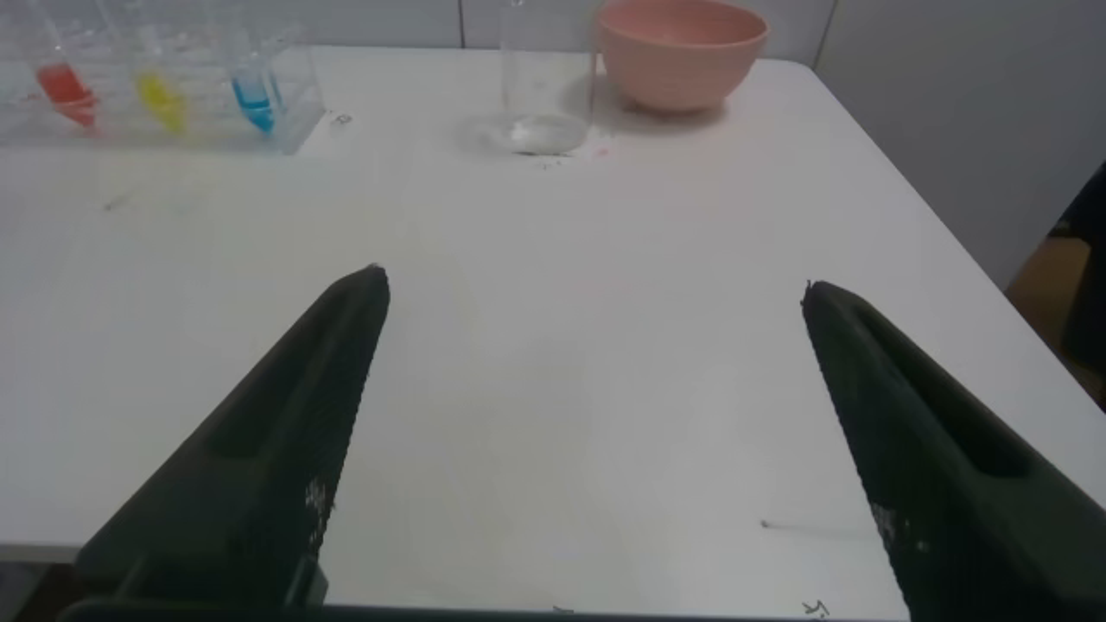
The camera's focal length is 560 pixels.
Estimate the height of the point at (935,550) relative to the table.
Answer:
13.9 centimeters
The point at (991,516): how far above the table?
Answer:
15.1 centimeters
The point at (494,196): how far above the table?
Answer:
0.0 centimeters
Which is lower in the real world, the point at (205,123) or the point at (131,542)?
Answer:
the point at (205,123)
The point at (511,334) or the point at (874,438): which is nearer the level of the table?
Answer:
the point at (511,334)
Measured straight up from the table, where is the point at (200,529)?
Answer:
15.3 centimeters
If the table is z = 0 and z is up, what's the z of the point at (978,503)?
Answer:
15.1 centimeters
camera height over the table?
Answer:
21.6 centimeters
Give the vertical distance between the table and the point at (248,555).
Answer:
14.9 centimeters
